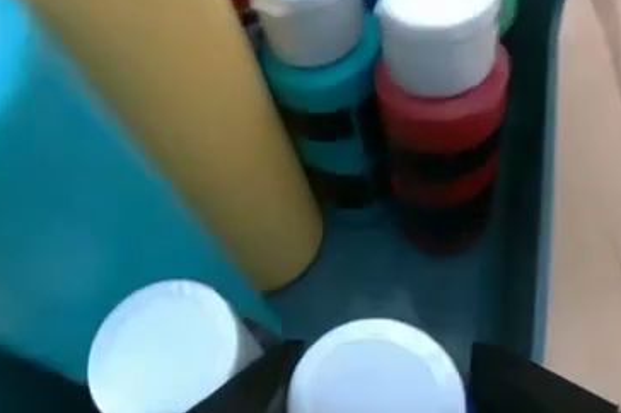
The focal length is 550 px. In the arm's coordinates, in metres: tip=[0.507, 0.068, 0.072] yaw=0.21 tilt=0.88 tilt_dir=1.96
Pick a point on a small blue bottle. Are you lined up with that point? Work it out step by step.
Small blue bottle: at (376, 410)
Going straight down, the gripper lands at: (391, 371)
Gap right in the picture ≈ 0.000 m
Gap up in the picture ≈ -0.014 m
Picture right, in the arm's axes = (cos(yaw), sin(yaw)) = (cos(0.21), sin(0.21)) = (0.978, 0.208)
Picture up, in the arm's axes = (-sin(yaw), cos(yaw)) = (-0.208, 0.978)
Move = gap right × picture right + gap up × picture up = 0.000 × (0.978, 0.208) + (-0.014) × (-0.208, 0.978) = (0.003, -0.014) m
Goal = tip + move = (0.507, 0.068) + (0.003, -0.014) = (0.510, 0.054) m
Distance to move = √(0.003² + (-0.014)²) = 0.014 m
Lined up (within 0.02 m)? 0.014 < 0.02, so yes
